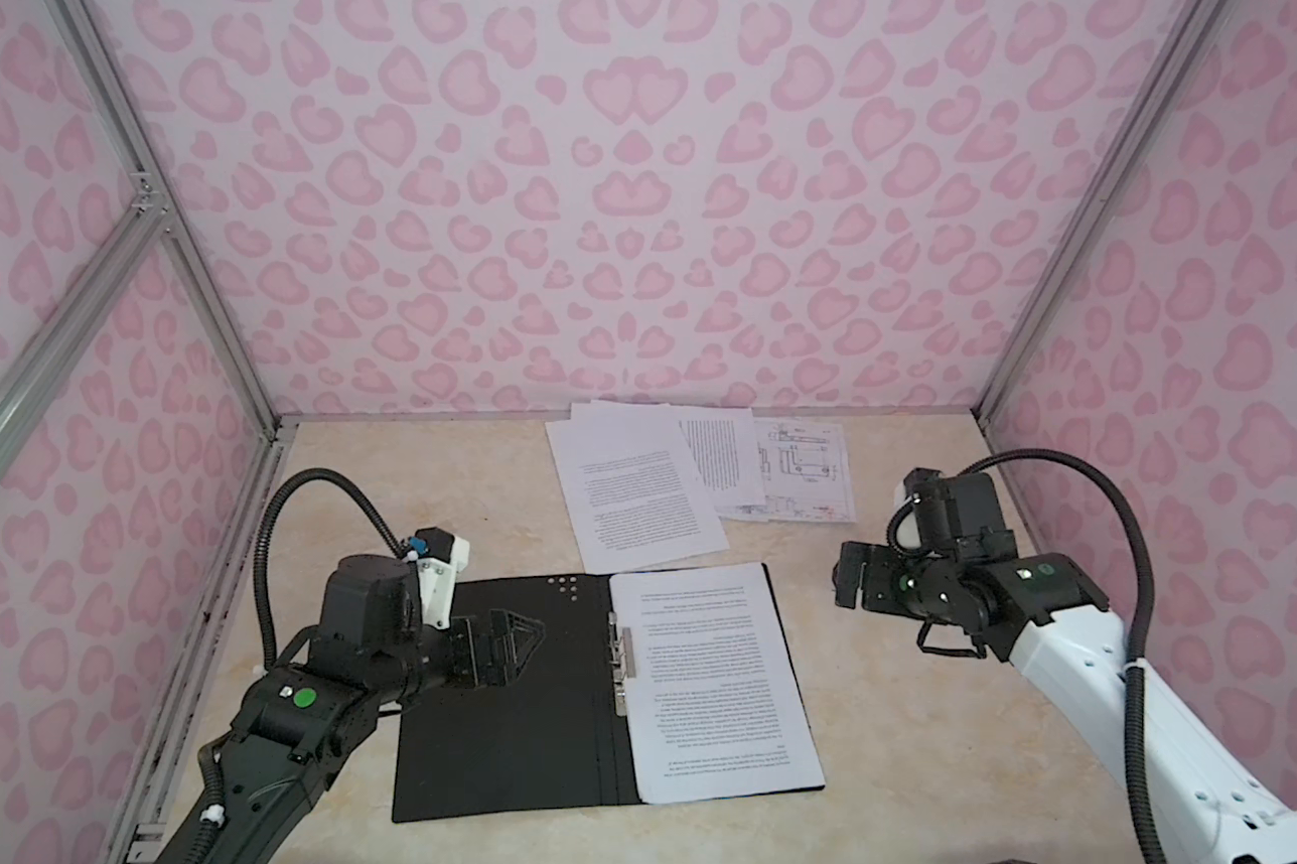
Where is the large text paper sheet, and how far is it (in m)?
(636, 496), 1.121 m
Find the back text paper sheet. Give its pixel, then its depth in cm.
(723, 441), 118.9 cm
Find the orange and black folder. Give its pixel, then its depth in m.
(565, 747), 0.884 m
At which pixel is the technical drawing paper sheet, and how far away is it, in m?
(807, 476), 1.156 m
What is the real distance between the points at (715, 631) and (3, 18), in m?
1.006
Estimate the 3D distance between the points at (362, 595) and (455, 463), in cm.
62.7
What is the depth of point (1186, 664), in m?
0.877
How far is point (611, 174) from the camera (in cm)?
96.4
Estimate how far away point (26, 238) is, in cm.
76.2
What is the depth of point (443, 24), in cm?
83.7
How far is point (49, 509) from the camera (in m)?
0.799
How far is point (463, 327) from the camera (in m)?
1.140
